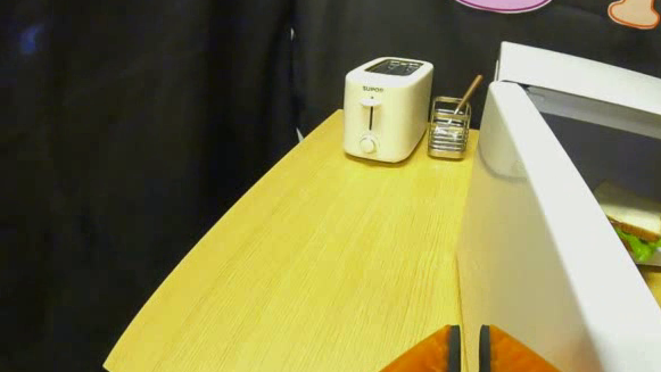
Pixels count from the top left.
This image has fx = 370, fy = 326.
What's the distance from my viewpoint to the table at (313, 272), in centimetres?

The camera is 40.5 centimetres from the table at (313, 272).

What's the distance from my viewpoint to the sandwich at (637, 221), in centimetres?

Approximately 31.2 centimetres.

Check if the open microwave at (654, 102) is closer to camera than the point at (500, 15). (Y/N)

Y.

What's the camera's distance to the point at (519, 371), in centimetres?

I'd estimate 9.3 centimetres.

